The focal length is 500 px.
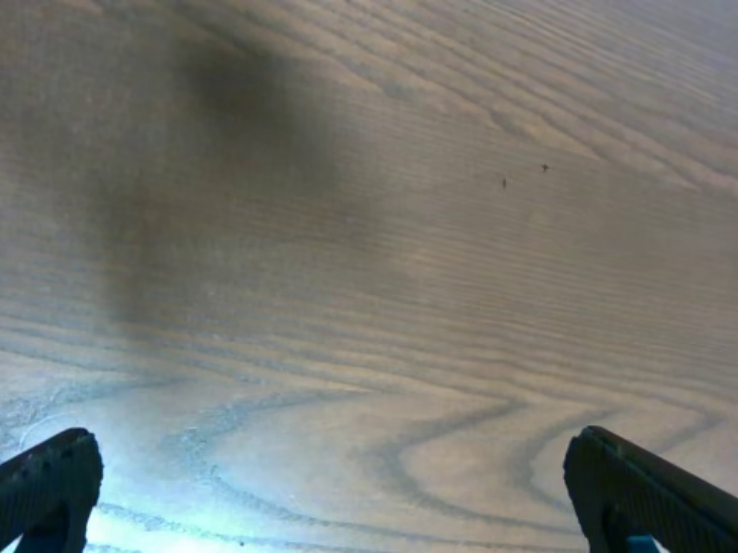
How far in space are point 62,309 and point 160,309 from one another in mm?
45

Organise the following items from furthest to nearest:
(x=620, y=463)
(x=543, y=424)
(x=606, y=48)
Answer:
1. (x=606, y=48)
2. (x=543, y=424)
3. (x=620, y=463)

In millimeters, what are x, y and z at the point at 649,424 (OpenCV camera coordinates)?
(205, 109, 377)

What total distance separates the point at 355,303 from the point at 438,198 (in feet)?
0.287

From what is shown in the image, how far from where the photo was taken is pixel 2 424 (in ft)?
0.707

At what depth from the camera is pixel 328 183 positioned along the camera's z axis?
0.953 feet

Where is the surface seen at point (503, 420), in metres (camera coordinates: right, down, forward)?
(0.086, 0.092, 0.326)

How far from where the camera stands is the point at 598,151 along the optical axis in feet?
1.244

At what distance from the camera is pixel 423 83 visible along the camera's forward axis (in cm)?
32.3

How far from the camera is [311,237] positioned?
11.17 inches

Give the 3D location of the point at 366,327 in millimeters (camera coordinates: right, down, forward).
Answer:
(-2, 30, 293)

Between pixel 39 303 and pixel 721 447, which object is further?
pixel 721 447

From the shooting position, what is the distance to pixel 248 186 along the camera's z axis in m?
0.271

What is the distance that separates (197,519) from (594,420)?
0.877 ft

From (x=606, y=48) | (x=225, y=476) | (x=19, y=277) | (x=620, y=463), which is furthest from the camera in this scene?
(x=606, y=48)

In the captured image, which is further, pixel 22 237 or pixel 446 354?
pixel 446 354

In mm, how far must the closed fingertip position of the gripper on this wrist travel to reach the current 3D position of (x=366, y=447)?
202

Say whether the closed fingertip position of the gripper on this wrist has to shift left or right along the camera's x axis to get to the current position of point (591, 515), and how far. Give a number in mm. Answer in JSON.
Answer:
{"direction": "right", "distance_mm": 47}

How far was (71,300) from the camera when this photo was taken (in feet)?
0.759

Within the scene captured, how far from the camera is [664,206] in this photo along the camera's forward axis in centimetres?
40.3

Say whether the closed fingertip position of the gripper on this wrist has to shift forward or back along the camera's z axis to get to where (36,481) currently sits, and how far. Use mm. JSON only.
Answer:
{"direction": "back", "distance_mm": 23}

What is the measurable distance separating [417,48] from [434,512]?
0.948ft

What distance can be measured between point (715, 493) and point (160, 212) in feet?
0.808

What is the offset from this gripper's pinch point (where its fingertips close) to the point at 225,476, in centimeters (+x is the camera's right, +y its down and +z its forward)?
(-6.7, 7.0, 15.9)

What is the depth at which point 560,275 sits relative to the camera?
355 millimetres

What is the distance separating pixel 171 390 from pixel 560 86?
331mm
